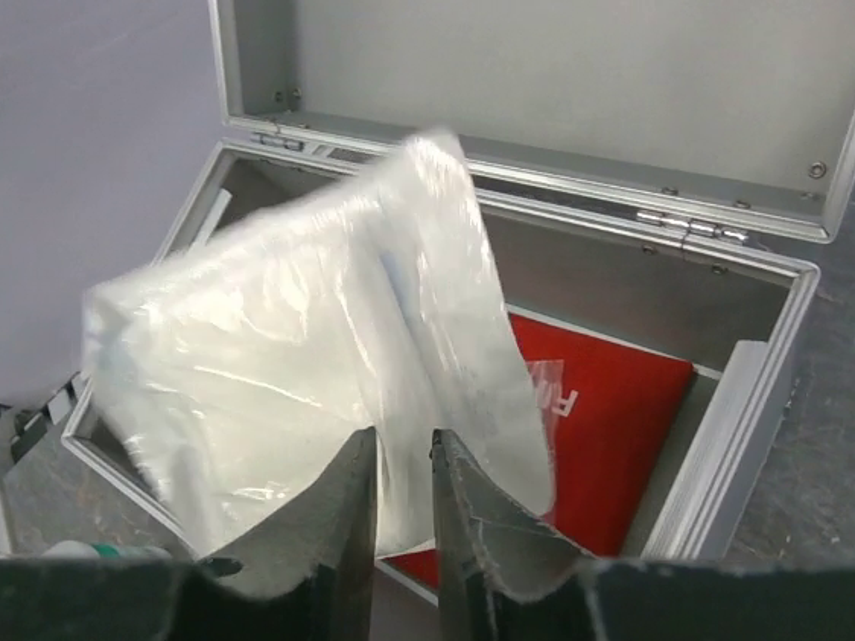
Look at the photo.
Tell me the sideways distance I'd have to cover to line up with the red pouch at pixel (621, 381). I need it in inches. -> right by 3.7 inches
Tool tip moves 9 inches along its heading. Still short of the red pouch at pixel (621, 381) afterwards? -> no
